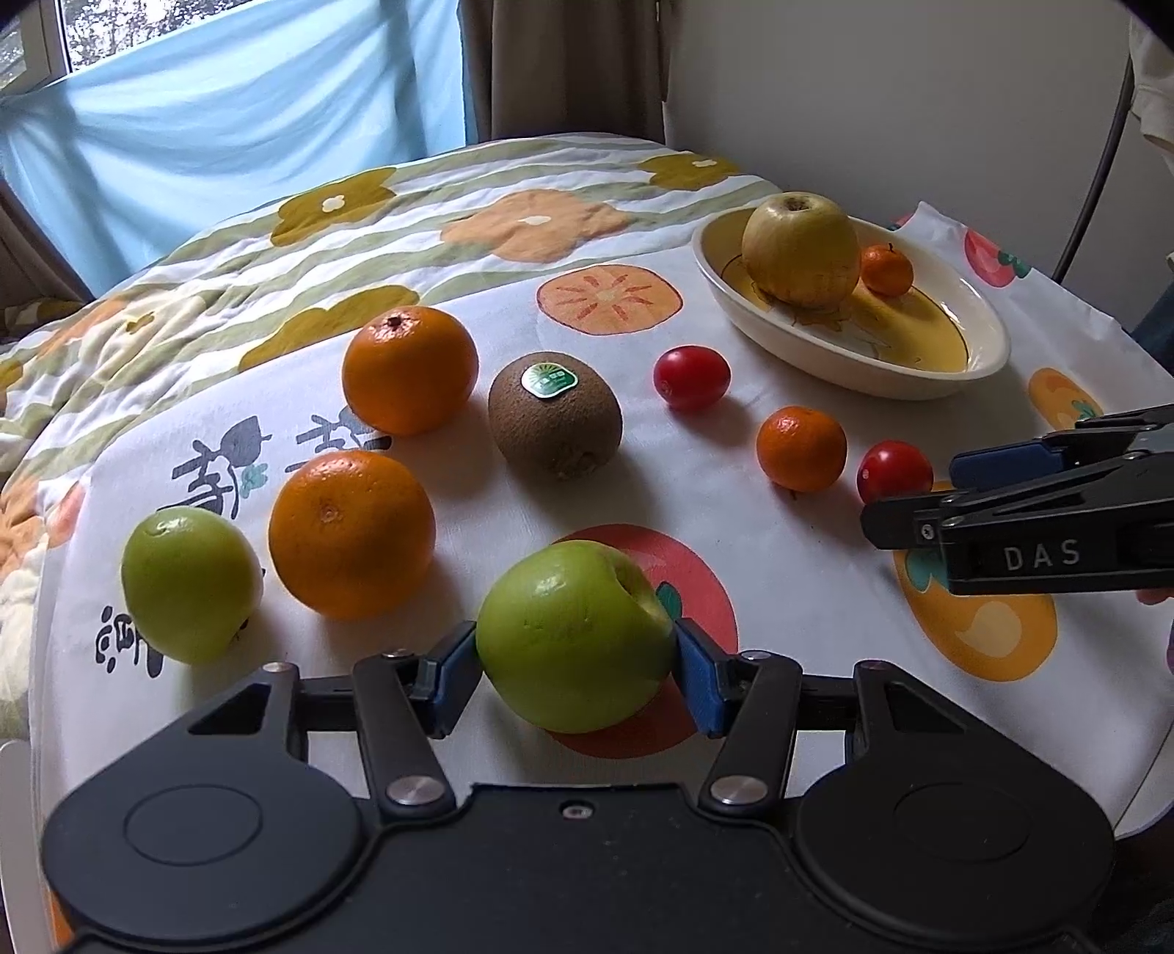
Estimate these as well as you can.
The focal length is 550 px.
(1) Does the mandarin at pixel (801,448) come before or after the image centre in a right-to-left scan?
Solution: before
(2) If this photo is mirrored horizontally, which side of the mandarin at pixel (801,448) will the kiwi at pixel (555,415) be on, right or left?
Solution: right
(3) Suppose someone stood far beyond both objects, looking straight back toward the camera. Which would be farther from them, the green apple at pixel (571,632) or the kiwi at pixel (555,415)?
Solution: the green apple
(4) Would the mandarin at pixel (801,448) need a longer hook than the green apple at pixel (571,632) to pull it in to the camera?
Solution: yes
